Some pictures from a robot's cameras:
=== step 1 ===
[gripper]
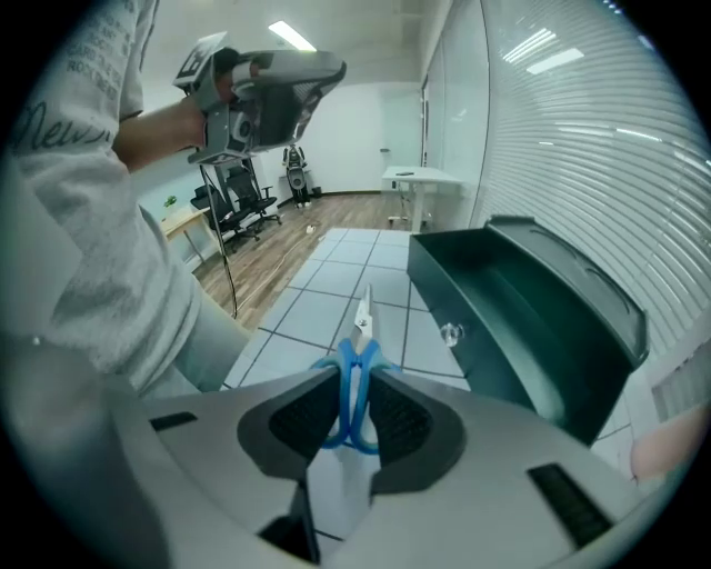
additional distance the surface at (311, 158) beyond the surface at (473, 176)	2.706 m.
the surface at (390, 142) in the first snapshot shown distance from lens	3.046 m.
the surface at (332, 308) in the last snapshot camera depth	0.193 m.
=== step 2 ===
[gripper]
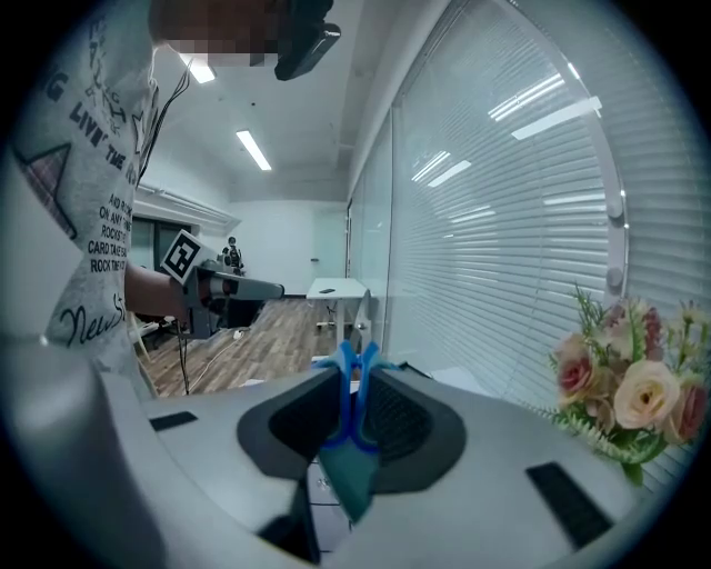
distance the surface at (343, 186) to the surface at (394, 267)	3.973 m.
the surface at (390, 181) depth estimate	1.152 m.
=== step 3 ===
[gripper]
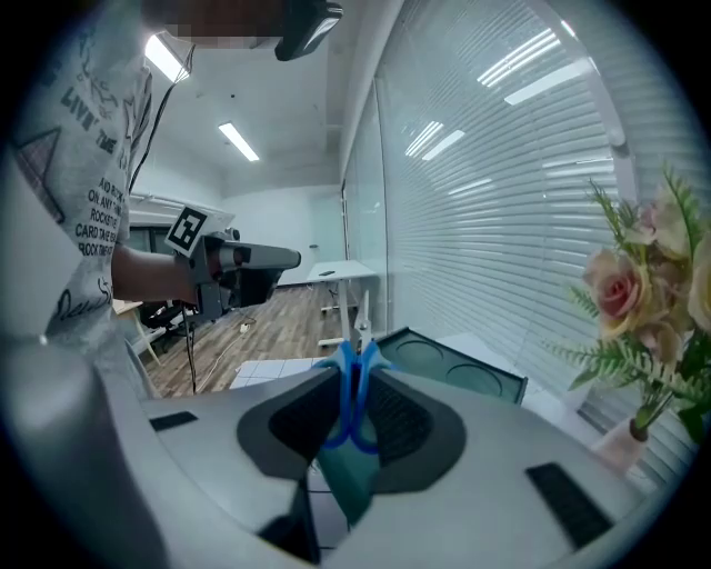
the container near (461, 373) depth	0.218 m.
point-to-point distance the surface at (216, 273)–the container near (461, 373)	0.388 m.
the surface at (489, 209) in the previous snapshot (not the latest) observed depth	0.386 m.
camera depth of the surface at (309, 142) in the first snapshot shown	3.293 m.
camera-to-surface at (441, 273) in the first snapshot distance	0.142 m.
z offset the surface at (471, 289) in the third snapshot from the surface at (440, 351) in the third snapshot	0.179 m.
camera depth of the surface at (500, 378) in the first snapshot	0.086 m.
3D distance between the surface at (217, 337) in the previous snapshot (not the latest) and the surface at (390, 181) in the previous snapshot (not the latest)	2.882 m.
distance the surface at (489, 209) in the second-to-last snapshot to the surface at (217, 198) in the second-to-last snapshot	5.004 m.
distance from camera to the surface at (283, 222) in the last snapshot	3.951 m.
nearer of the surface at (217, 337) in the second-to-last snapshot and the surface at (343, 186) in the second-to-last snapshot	The surface at (217, 337) in the second-to-last snapshot.
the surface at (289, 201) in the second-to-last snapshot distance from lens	3.947 m.
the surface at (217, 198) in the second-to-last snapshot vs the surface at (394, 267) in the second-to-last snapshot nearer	The surface at (394, 267) in the second-to-last snapshot.
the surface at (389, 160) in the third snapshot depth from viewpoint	0.916 m.
